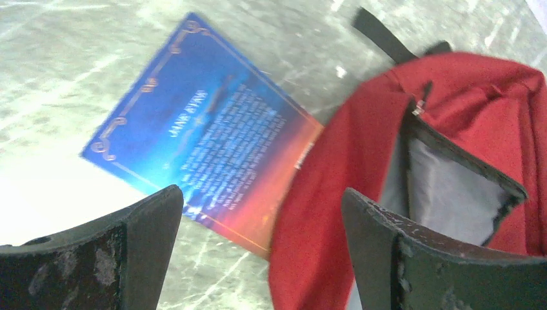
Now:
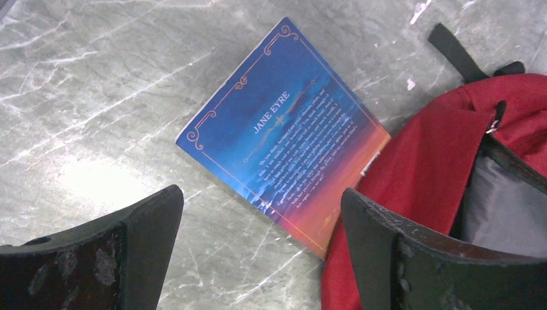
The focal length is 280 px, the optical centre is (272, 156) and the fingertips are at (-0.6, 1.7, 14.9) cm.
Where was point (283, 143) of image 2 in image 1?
[206, 144]
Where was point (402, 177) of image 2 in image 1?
[336, 166]
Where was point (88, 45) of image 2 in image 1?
out of view
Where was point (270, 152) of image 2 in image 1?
[192, 155]
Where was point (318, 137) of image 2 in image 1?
[244, 135]
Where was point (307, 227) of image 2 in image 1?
[244, 229]
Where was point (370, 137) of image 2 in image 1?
[301, 129]
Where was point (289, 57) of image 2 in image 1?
[201, 54]
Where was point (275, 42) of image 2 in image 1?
[184, 40]
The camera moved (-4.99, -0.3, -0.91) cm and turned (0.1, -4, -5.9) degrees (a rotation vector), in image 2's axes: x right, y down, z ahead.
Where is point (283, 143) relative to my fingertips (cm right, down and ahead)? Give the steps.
Match in image 1: (206, 144)
Lens distortion: small
With the camera's turn undone = (206, 144) rotated by (-0.1, 4, 5.9) degrees = (228, 139)
Disparity in x = 228 - 283 = -55 px
Pixels from centre = 228 - 272 = -44 px
Depth = (focal length × move right - pixels from centre × move ahead) / disparity = (280 × (-4.99) - (-44) × (-0.91)) / (-55) = (-1397.2 - 40.04) / (-55) = -1437.24 / (-55) = 26.1 cm
Right of the camera = (x - centre x) × depth / focal length = (283 - 272) × 26.1 / 280 = 1.0 cm
Down from the camera = (y - centre y) × depth / focal length = (143 - 156) × 26.1 / 280 = -1.2 cm
From the fingertips = (right, down, depth) - fingertips = (1.0, -1.2, 26.1) - (-0.6, 1.7, 14.9) = (1.6, -2.9, 11.2) cm
If I closed now, would that point be between the fingertips? no
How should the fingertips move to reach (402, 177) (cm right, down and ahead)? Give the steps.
Match in image 1: (336, 166)
Lens distortion: small
With the camera's turn undone = (336, 166) rotated by (-0.1, 4, 5.9) degrees = (355, 174)
Disparity in x = 355 - 402 = -47 px
Pixels from centre = 355 - 272 = 83 px
Depth = (focal length × move right - pixels from centre × move ahead) / disparity = (280 × (-4.99) - 83 × (-0.91)) / (-47) = (-1397.2 - (-75.53)) / (-47) = -1321.67 / (-47) = 28.1 cm
Right of the camera = (x - centre x) × depth / focal length = (402 - 272) × 28.1 / 280 = 13.0 cm
Down from the camera = (y - centre y) × depth / focal length = (177 - 156) × 28.1 / 280 = 2.1 cm
From the fingertips = (right, down, depth) - fingertips = (13.0, 2.1, 28.1) - (-0.6, 1.7, 14.9) = (13.6, 0.4, 13.2) cm
If I closed now, would that point be between the fingertips? no
